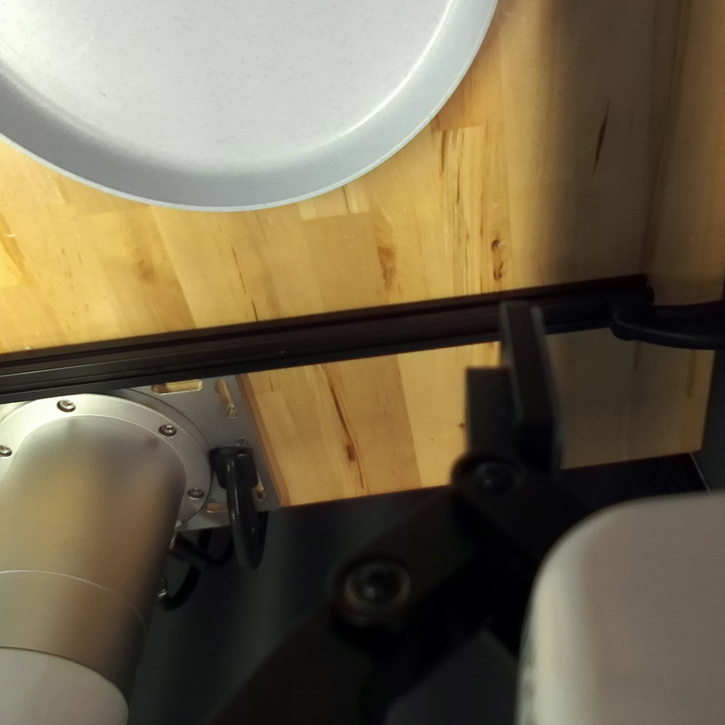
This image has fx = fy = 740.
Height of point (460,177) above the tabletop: 0.000 metres
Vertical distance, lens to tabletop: 0.340 metres
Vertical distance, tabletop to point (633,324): 0.037 metres
